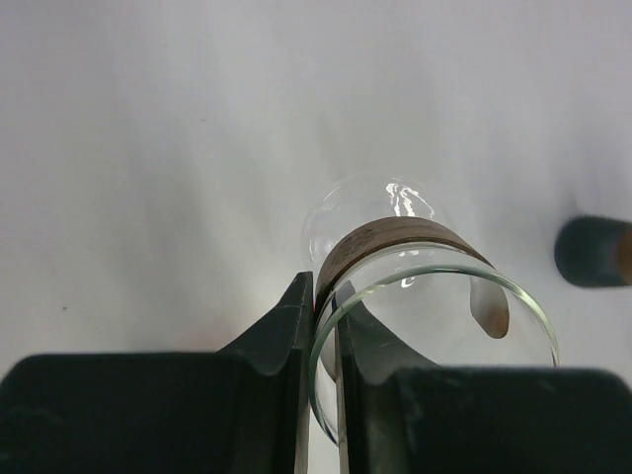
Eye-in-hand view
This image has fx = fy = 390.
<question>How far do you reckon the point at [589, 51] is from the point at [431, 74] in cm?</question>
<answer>21.8</answer>
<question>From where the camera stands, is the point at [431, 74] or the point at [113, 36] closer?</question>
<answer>point at [113, 36]</answer>
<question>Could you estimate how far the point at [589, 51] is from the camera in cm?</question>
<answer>47.0</answer>
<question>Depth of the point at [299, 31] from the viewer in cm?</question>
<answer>39.5</answer>
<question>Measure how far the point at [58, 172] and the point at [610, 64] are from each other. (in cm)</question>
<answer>63.6</answer>
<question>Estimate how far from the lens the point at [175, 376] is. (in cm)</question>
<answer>3.3</answer>
